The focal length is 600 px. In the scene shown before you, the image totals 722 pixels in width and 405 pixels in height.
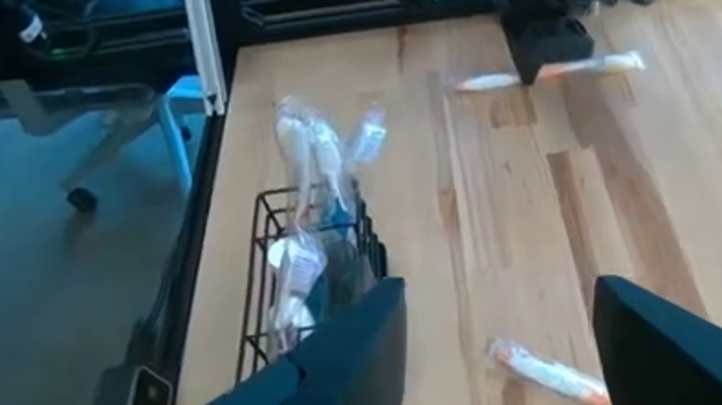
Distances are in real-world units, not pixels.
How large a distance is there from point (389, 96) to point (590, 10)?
252mm

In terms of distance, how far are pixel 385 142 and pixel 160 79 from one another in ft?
3.040

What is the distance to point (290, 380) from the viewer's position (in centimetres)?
6.9

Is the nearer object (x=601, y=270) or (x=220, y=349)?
(x=601, y=270)

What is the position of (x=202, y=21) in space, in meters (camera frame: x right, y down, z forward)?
(-0.160, -0.187, 0.639)

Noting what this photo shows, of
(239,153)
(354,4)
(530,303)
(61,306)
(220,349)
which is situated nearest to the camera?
(530,303)

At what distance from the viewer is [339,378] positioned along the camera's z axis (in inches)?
2.69

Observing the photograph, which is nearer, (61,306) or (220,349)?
(220,349)

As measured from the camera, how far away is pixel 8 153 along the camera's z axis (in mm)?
1991

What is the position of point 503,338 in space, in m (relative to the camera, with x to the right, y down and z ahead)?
(0.107, 0.102, 0.436)

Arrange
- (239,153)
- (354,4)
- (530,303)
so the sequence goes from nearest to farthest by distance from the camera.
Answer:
(530,303), (239,153), (354,4)

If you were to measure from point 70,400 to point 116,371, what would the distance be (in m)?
1.157

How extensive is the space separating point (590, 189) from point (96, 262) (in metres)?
1.467

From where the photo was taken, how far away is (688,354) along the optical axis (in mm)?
68

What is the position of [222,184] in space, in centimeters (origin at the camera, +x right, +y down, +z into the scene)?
(-12.9, -1.8, 59.2)

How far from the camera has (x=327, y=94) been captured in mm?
636

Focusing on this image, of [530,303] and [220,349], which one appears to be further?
[220,349]

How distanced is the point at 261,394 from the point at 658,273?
444 mm

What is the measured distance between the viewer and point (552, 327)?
432mm

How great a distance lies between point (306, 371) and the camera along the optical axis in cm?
7.1

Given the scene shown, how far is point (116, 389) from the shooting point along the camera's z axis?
422 millimetres

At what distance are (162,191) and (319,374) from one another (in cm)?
177.2

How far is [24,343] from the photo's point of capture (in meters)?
1.556
